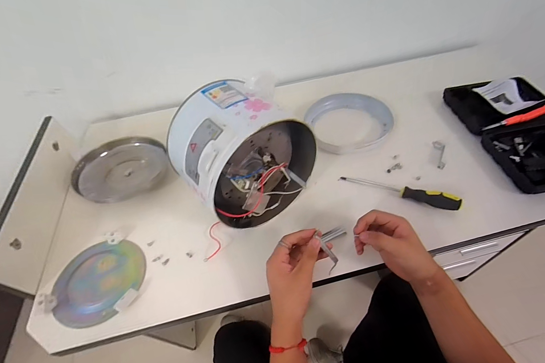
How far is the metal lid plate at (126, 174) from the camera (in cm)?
57.4
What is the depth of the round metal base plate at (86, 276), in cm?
46.2
